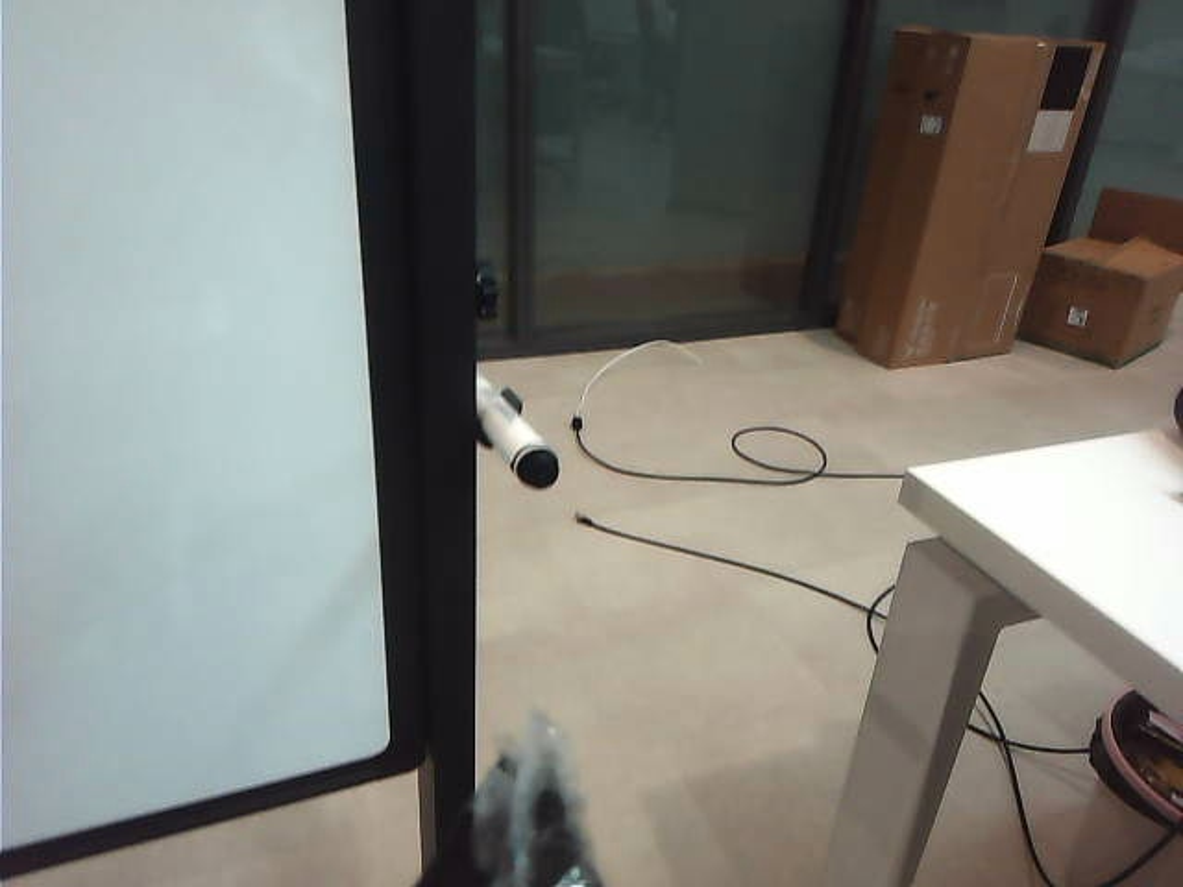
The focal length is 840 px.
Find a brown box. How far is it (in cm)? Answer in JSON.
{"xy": [984, 109], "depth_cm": 223.9}
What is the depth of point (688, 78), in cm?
233.0
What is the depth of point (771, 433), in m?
2.23
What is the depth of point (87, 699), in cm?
31.8
